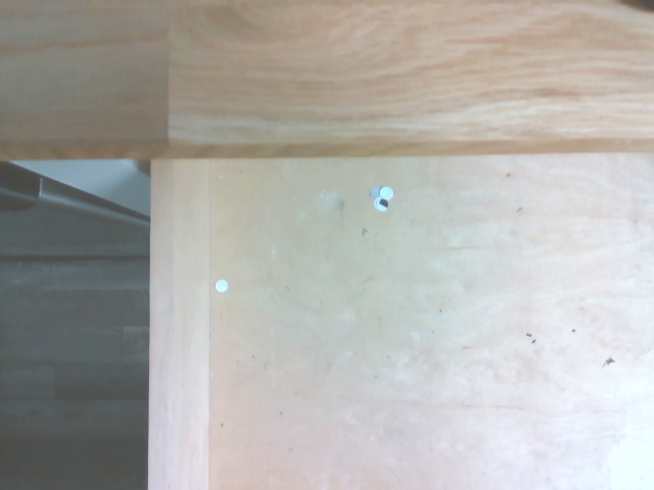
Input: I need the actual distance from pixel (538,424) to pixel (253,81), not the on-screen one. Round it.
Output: My estimate is 30 centimeters.
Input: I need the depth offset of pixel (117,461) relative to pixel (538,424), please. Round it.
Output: That's about 109 centimeters.
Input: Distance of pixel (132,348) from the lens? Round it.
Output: Around 149 centimeters.
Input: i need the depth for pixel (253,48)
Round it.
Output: It's about 21 centimeters away.
